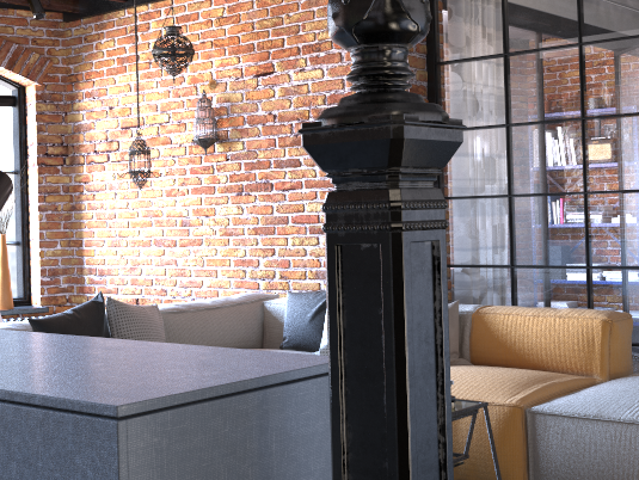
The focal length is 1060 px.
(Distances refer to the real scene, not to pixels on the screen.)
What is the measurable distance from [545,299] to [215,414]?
4.02 meters

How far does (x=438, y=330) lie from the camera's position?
5.63 ft

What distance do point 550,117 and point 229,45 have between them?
2144 mm

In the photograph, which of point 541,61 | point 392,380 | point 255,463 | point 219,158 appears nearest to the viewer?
point 392,380

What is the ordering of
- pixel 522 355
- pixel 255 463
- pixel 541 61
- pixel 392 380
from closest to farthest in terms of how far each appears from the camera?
pixel 392 380
pixel 255 463
pixel 522 355
pixel 541 61

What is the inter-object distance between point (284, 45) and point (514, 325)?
231cm

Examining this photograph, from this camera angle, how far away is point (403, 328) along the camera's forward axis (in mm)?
1630

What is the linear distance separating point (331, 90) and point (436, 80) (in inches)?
24.4

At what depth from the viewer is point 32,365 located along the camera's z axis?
2.07 m

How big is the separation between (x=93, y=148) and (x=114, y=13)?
0.96m

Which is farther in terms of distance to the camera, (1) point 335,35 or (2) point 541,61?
(2) point 541,61

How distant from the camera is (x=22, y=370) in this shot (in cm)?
201

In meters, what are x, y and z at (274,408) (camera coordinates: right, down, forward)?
(-0.08, 0.30, 1.89)

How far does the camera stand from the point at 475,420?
4.28 metres

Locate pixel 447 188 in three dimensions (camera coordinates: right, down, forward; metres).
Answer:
(0.71, -0.29, 5.90)

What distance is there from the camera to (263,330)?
19.8ft

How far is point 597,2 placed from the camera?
5321 mm

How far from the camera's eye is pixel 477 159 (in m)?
5.78

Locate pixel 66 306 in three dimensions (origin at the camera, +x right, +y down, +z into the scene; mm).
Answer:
(-1833, 480, 7612)

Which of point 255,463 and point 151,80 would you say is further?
point 151,80

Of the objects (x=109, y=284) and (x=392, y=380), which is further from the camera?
(x=109, y=284)

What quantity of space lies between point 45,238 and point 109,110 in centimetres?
104

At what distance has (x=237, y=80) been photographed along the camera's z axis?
6.57 meters
